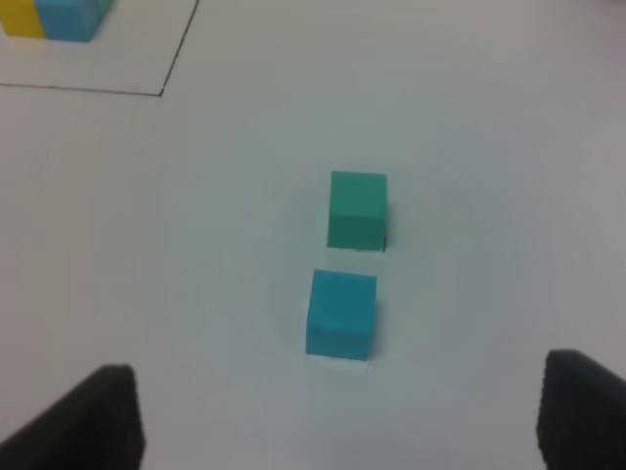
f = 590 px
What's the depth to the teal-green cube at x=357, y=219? 40.9cm
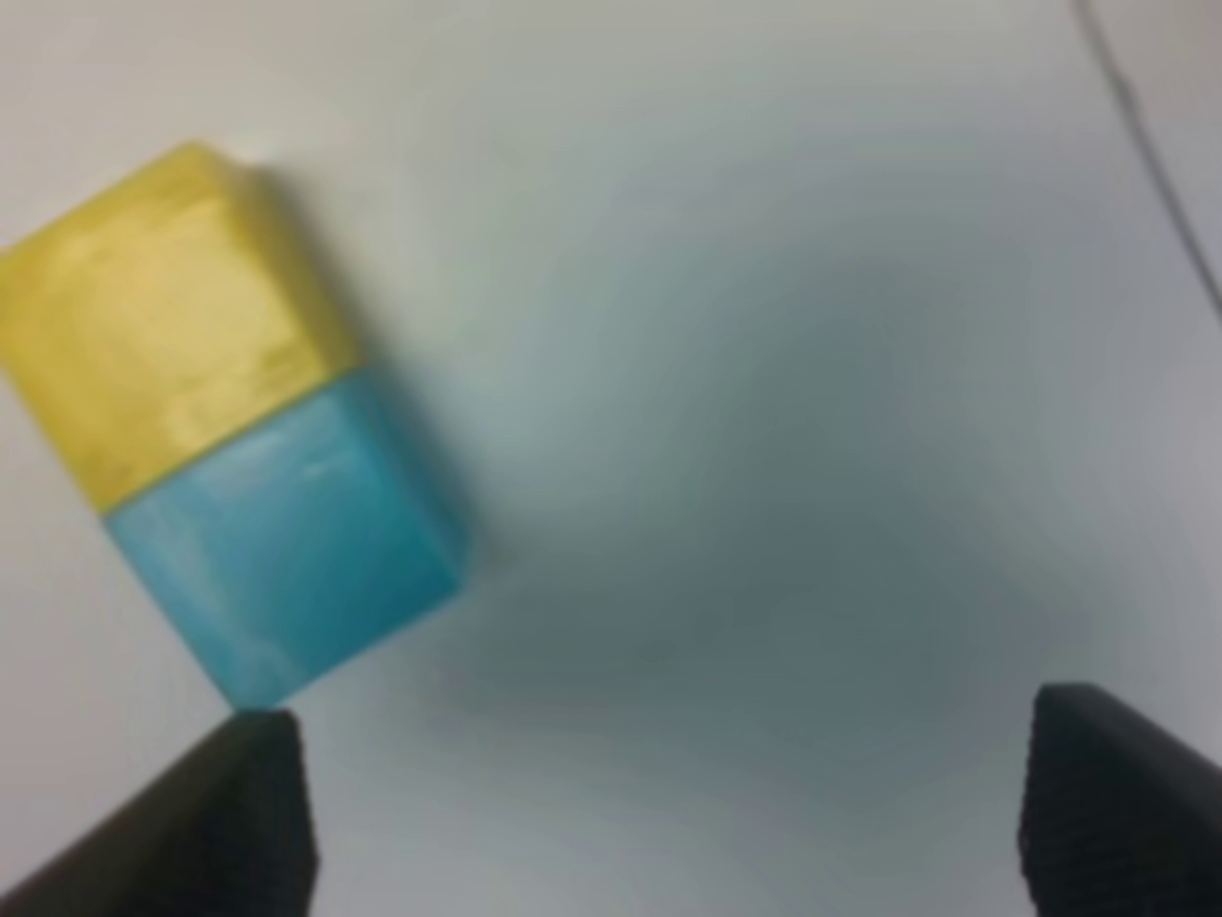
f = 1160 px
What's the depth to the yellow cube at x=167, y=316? 17.3cm
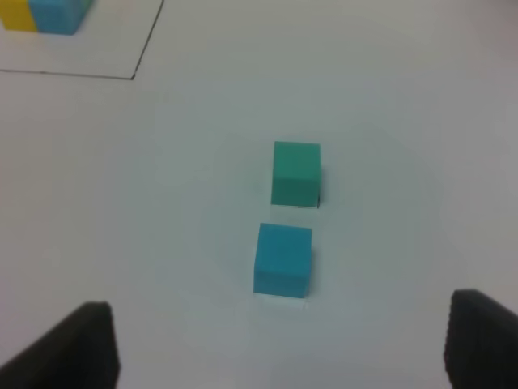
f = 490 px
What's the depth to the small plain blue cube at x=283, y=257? 35.9cm
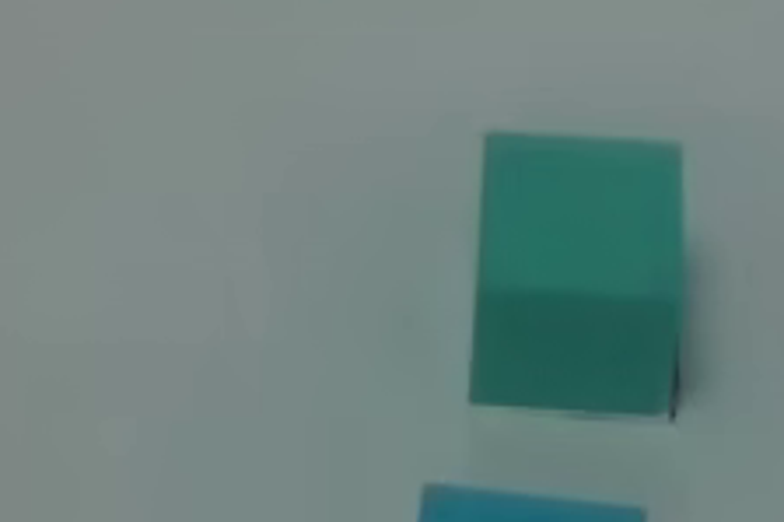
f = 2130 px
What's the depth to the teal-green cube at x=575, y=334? 41.6cm
